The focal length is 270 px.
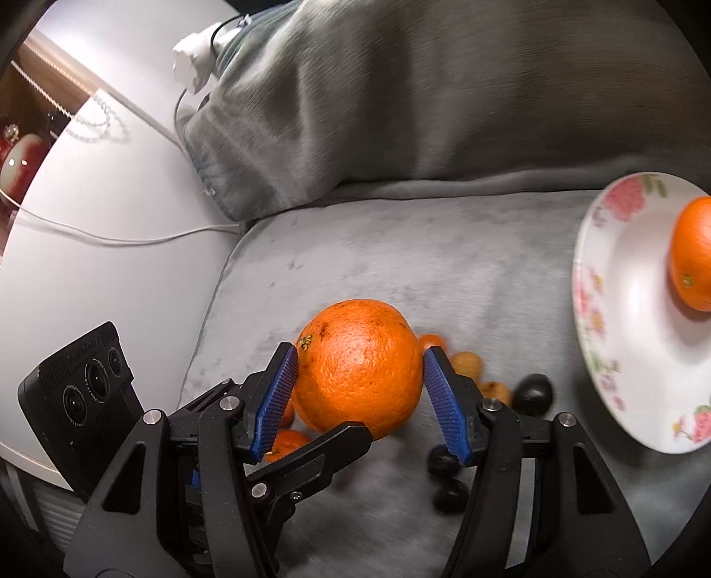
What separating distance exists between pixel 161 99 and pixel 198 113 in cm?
12.2

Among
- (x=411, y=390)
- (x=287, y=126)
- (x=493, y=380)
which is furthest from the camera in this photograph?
(x=287, y=126)

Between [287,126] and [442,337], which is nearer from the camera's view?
[442,337]

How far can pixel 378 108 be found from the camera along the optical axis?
0.178 meters

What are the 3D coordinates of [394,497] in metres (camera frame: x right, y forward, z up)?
(0.025, 0.141, -0.147)

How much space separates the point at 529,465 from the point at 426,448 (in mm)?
69

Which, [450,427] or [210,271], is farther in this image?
[210,271]

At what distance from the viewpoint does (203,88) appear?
25.6 cm

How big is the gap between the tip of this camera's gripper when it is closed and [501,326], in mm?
96

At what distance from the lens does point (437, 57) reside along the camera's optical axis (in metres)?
0.123

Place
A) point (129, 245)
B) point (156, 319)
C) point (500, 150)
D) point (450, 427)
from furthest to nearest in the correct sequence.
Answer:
point (156, 319) > point (129, 245) > point (500, 150) > point (450, 427)

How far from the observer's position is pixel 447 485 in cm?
12.1

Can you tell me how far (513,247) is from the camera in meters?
0.173

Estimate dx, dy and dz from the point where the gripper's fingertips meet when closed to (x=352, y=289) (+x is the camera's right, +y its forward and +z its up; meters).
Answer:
(-0.005, 0.115, 0.028)

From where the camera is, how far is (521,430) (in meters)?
0.064

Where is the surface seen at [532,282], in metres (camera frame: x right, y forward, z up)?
(0.116, 0.155, -0.002)

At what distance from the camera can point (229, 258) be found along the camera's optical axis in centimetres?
41.2

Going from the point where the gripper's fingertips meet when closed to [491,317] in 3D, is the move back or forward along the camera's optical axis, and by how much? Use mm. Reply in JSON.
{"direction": "forward", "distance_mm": 35}

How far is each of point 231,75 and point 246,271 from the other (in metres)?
0.265

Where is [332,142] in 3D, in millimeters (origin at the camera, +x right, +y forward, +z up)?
(-21, 214, 119)

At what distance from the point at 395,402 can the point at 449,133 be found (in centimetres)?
18.5

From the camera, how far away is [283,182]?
308 mm

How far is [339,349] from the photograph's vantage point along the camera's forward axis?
109mm

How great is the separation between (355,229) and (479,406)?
22.5 centimetres

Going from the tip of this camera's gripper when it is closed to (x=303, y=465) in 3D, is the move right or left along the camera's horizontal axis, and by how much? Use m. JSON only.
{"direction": "left", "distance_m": 0.021}

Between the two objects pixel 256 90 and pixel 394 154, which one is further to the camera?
pixel 394 154

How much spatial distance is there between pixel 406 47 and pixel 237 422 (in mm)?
210
